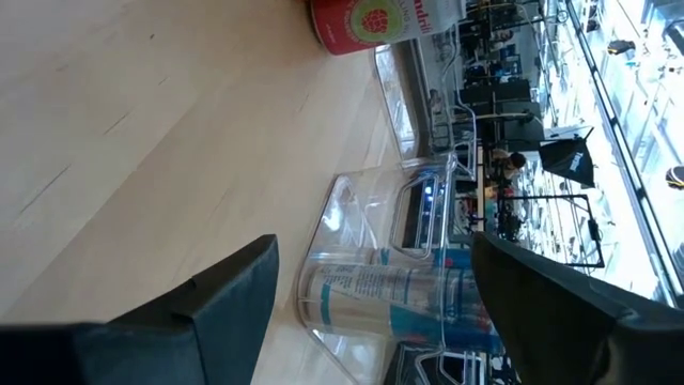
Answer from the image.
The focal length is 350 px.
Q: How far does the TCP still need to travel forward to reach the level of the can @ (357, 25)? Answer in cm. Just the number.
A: 21.1
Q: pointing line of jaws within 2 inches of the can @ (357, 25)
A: no
